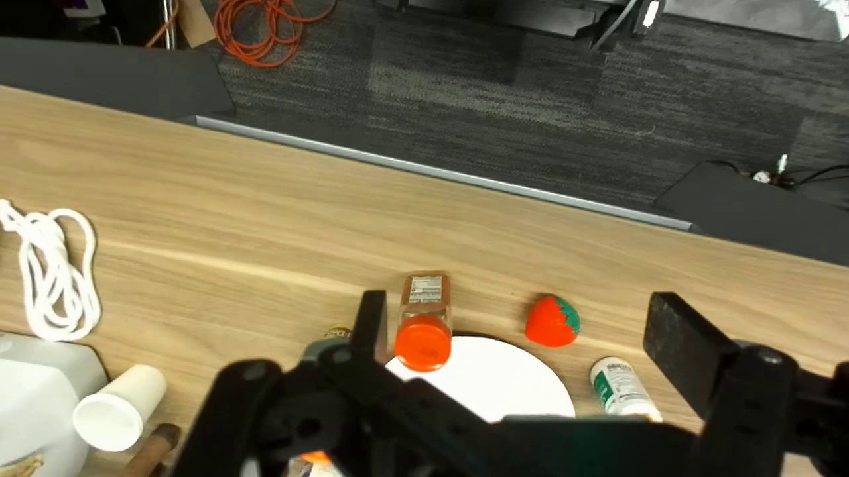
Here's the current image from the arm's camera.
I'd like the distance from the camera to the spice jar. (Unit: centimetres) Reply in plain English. The estimated depth of the spice jar from the camera is 36.8cm.
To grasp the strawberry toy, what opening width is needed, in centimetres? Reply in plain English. The span of the strawberry toy from edge to edge is 4.8cm.
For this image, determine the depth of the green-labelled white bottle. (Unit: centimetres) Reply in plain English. The distance from the camera to the green-labelled white bottle is 43.3cm.
